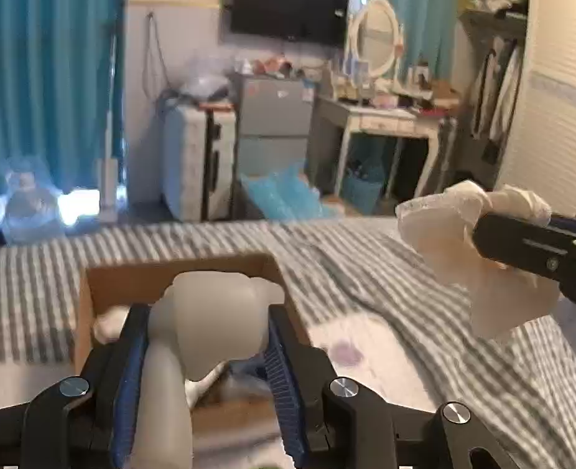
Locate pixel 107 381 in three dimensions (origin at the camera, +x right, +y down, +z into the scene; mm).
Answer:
(-42, 36, 81)

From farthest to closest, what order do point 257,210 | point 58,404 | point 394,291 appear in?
point 257,210 > point 394,291 > point 58,404

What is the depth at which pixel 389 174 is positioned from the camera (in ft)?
8.794

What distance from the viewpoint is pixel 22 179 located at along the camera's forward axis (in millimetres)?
1242

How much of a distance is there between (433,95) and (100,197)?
6.915ft

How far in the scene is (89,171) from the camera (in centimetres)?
197.1

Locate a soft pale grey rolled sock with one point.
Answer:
(203,317)

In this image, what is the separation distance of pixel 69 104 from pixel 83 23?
1.511ft

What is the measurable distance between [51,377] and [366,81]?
2.275 m

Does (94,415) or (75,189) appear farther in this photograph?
(75,189)

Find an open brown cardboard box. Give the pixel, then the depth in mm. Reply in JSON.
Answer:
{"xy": [110, 283], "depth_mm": 396}

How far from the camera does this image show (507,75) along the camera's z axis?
2160 millimetres

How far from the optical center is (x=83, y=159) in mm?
1927

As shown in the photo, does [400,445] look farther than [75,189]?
No

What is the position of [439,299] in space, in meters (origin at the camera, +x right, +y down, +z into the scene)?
(0.249, 0.104, 0.584)

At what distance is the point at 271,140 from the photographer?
188.6 cm

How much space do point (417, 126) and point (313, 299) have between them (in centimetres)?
192.6

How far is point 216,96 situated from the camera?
1.717 meters

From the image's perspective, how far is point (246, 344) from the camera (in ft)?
0.384
